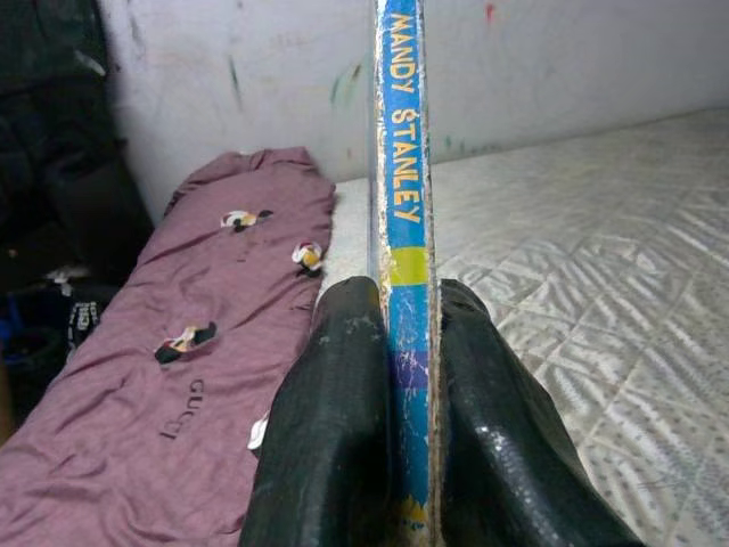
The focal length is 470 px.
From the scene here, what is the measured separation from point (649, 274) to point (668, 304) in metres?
0.086

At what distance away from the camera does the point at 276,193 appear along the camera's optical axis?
124.0 centimetres

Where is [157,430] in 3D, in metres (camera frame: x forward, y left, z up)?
(0.628, 0.286, -0.214)

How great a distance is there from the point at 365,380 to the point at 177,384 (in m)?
0.711

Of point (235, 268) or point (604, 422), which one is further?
point (235, 268)

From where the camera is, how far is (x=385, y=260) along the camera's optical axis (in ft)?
0.251

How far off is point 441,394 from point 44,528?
658mm

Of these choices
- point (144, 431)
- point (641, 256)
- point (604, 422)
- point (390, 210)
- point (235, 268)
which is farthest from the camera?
point (235, 268)

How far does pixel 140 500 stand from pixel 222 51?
1136mm

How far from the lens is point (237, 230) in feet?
3.728

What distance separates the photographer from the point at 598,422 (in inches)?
20.84

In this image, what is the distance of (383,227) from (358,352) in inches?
0.96

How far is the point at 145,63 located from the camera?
4.147 feet

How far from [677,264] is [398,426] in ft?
2.793

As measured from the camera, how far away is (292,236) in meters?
1.043

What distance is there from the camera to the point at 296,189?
123.8cm

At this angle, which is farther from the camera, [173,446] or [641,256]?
[641,256]

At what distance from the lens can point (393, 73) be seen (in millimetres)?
91

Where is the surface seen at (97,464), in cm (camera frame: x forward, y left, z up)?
(59.2, 34.7, -24.6)

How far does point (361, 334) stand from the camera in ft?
0.223

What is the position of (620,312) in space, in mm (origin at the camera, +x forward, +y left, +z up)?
(679, -372, -59)

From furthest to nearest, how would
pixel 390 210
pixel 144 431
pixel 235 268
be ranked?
pixel 235 268
pixel 144 431
pixel 390 210

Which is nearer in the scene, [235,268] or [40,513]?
[40,513]
